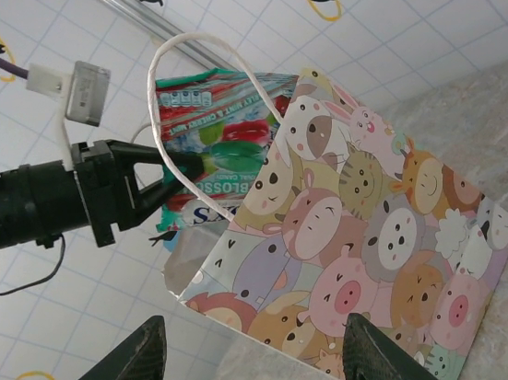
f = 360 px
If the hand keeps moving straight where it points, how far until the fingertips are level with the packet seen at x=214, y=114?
227mm.

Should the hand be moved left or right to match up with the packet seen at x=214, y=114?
Left.

